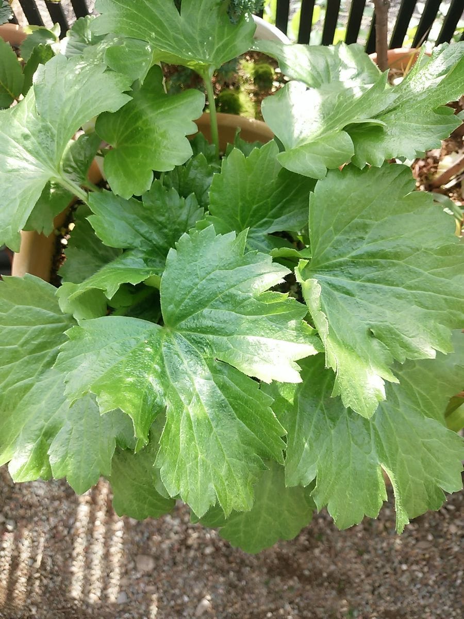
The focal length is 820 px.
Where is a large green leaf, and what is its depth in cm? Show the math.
Location: (196, 368)
Edges: (186, 501), (211, 226)
Apparent size = √((211 - 186)² + (501 - 226)²) = 276 px
Physical size ≈ 19.4 cm
Distance = focal length · physical size / apparent size = 820 · 19.4 / 276 = 57.6 cm
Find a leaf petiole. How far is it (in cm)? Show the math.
Location: (212, 112)
Edges: (207, 74), (218, 158)
Apparent size = √((218 - 207)² + (158 - 74)²) = 85 px
Physical size ≈ 7.2 cm
Distance = focal length · physical size / apparent size = 820 · 7.2 / 85 = 69.5 cm
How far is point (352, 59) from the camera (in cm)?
67.3
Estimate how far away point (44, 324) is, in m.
0.64
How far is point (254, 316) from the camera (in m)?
0.58
